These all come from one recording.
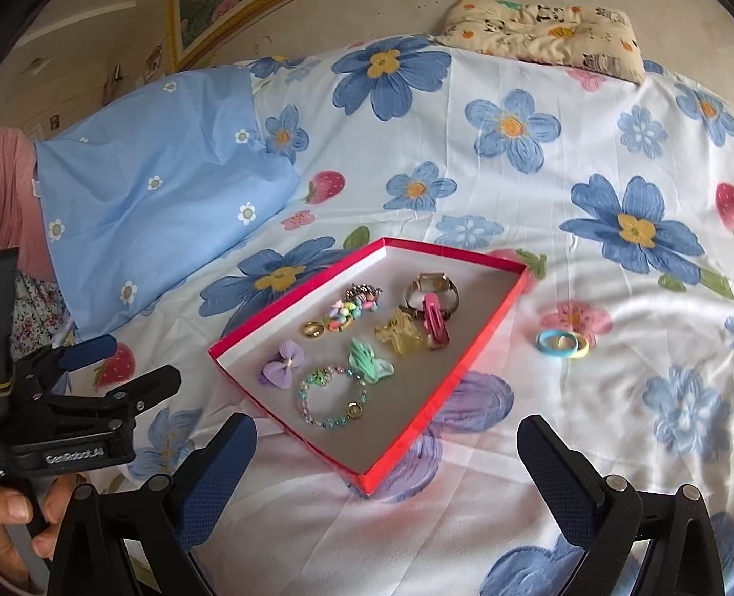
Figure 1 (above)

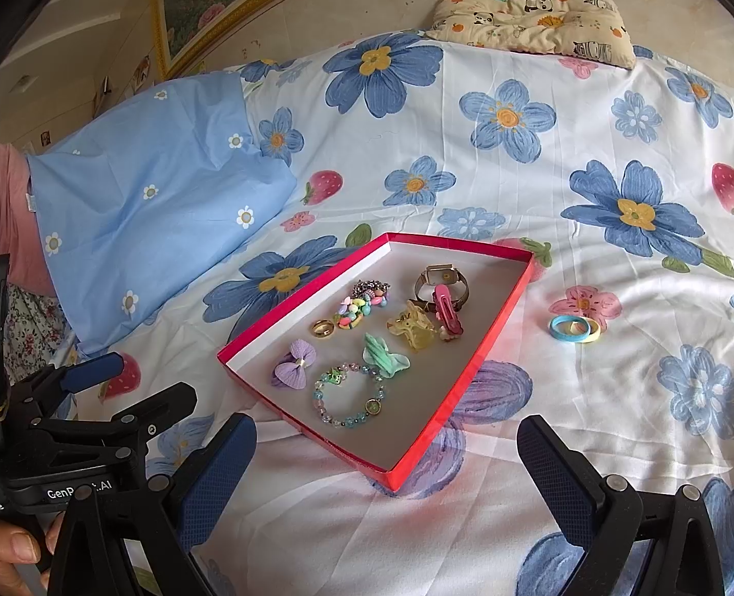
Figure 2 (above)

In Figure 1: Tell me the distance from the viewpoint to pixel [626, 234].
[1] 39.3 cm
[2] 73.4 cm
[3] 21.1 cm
1
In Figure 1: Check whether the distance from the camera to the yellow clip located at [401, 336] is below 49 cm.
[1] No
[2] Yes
2
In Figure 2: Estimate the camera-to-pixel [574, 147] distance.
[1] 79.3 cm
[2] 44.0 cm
2
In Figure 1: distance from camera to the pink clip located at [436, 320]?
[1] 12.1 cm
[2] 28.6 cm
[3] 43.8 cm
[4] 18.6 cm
2
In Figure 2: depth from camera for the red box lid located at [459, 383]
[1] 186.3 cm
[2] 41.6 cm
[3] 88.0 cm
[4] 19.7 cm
4
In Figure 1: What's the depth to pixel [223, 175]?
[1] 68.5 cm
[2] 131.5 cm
1
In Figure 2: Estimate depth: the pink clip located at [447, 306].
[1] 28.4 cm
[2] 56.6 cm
1
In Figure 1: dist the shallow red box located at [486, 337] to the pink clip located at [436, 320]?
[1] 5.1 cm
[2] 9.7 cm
1
